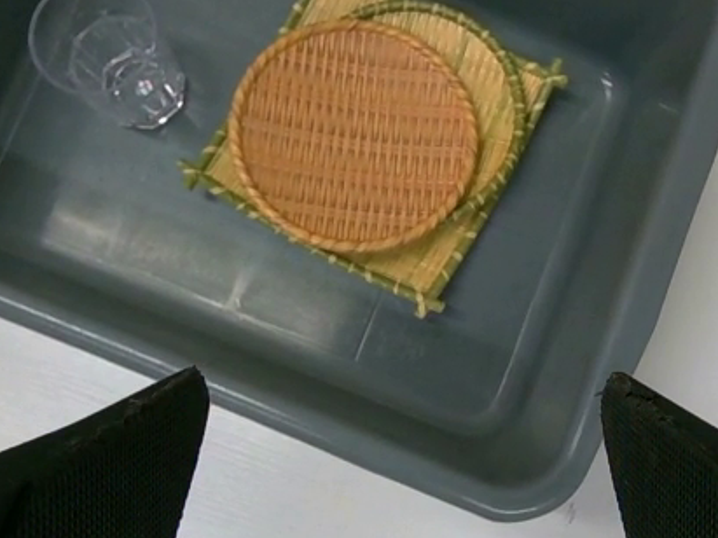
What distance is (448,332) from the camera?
514 millimetres

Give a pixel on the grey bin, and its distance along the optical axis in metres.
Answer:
[676,142], 0.388 metres

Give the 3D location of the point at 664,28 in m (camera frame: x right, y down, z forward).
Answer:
(0.207, -0.163, 0.451)

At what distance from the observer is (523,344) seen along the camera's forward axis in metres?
0.507

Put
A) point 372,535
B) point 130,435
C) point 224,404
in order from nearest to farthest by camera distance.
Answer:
point 130,435 → point 224,404 → point 372,535

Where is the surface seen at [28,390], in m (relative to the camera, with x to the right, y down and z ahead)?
(-0.247, 0.092, 0.537)

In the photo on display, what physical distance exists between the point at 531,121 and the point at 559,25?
0.077 m

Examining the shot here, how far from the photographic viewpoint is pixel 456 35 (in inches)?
20.66

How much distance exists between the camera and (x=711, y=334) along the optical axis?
1.672 ft

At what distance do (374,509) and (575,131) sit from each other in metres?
0.329

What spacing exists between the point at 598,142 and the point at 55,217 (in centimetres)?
42.3

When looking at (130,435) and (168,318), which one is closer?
(130,435)

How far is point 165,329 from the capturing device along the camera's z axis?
0.467 m

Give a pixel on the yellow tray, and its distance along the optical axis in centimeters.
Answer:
(488, 89), 51.8 centimeters

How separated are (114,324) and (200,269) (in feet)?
0.415

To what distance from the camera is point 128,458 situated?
4.48 inches

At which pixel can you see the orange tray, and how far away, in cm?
(353,135), 51.4 cm

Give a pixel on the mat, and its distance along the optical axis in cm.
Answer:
(442, 257), 50.9 cm

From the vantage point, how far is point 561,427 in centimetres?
38.2

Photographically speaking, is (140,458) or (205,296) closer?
(140,458)

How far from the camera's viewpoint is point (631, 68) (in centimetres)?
51.0
